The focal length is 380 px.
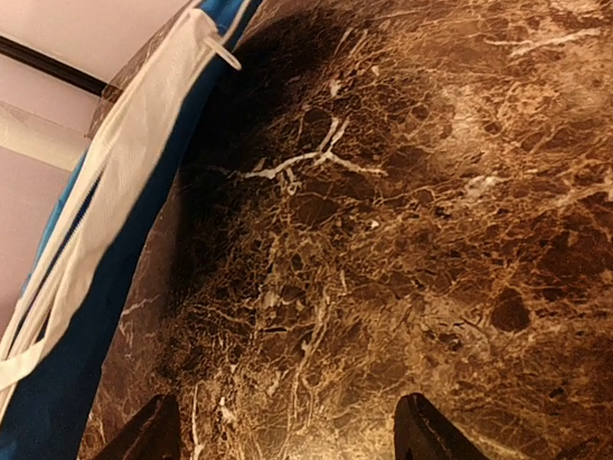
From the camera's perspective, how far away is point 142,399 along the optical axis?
293 millimetres

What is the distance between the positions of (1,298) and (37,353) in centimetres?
68.0

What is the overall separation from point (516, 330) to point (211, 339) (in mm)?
190

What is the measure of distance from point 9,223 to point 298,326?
2.522 feet

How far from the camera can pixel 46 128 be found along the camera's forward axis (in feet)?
1.558

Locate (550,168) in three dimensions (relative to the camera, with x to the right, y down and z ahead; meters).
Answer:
(0.100, -0.024, 0.134)

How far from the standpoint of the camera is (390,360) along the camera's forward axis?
161 mm

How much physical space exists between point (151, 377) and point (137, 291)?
93 millimetres

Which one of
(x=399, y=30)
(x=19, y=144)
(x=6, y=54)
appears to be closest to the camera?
(x=399, y=30)

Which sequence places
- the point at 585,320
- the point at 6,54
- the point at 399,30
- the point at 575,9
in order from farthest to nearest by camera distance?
the point at 6,54 > the point at 399,30 > the point at 575,9 > the point at 585,320

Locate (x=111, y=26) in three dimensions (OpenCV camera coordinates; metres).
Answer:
(-0.383, -0.403, 0.617)

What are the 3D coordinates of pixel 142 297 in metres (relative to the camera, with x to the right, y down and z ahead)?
(-0.153, 0.064, 0.334)

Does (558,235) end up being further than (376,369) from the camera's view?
No

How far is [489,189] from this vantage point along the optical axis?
0.496 feet

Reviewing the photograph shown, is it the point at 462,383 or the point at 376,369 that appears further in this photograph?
the point at 376,369

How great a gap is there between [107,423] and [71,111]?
0.745 m

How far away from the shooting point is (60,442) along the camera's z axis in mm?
228

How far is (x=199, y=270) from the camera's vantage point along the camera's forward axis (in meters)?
0.280

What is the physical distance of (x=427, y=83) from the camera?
185mm

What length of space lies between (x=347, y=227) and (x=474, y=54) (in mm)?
113

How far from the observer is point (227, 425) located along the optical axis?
21.6 cm

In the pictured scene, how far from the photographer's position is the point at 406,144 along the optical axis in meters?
0.186

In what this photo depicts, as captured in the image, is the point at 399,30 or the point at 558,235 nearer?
the point at 558,235
